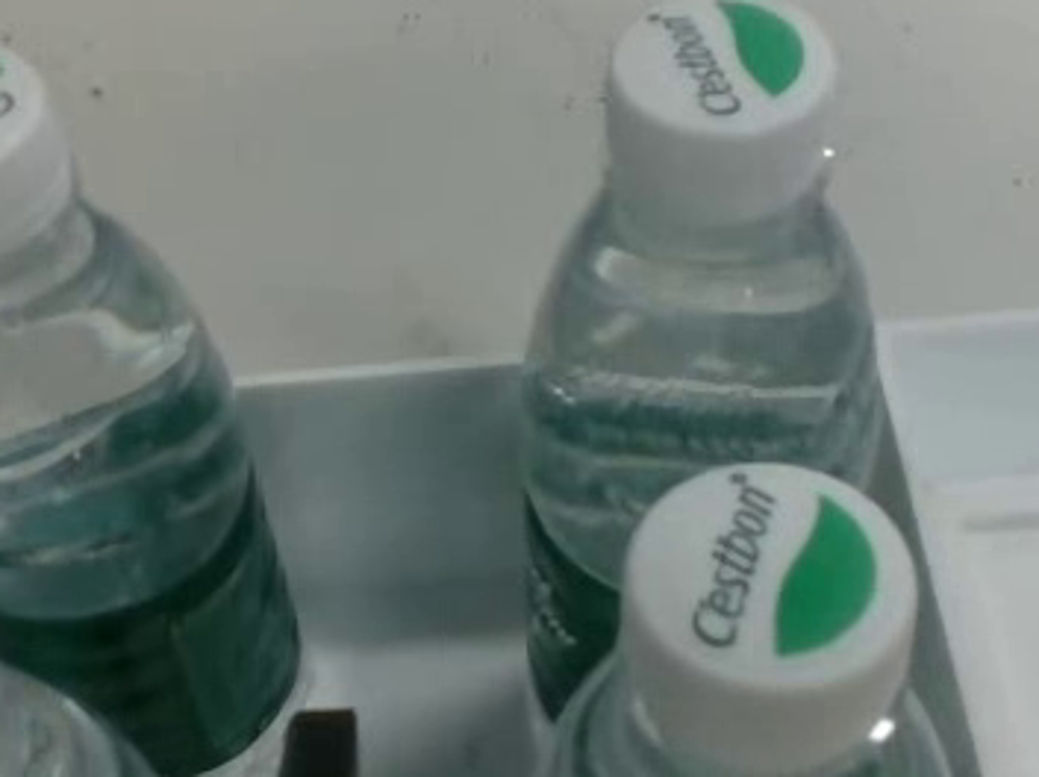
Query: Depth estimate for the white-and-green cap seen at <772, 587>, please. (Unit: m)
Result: 0.205
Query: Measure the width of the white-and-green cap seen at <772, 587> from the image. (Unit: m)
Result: 0.033
